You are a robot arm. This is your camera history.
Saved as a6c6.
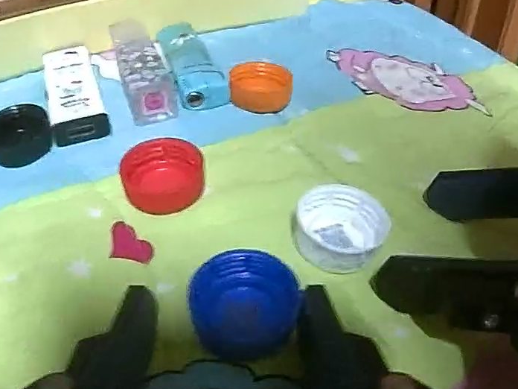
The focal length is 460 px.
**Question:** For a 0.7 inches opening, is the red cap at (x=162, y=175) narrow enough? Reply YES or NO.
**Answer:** NO

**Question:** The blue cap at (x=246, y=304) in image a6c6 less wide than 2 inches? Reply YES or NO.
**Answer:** YES

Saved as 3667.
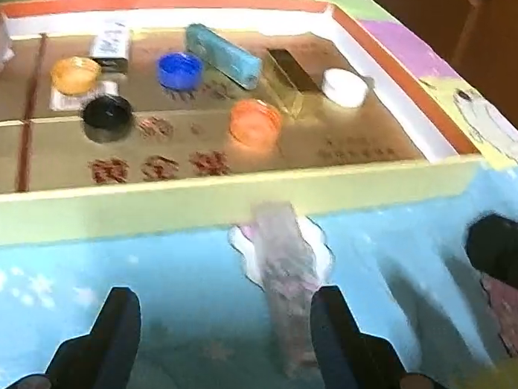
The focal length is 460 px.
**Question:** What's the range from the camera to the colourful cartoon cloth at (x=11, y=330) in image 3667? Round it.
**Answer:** 6 inches

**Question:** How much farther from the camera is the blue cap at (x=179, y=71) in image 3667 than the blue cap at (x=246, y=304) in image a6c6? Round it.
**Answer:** 7 inches

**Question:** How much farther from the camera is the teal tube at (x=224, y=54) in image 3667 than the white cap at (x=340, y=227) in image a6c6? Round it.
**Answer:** 6 inches

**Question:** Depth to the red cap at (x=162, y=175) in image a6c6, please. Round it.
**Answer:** 6 inches

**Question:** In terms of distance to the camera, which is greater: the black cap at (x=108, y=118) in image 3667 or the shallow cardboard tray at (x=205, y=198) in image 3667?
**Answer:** The black cap

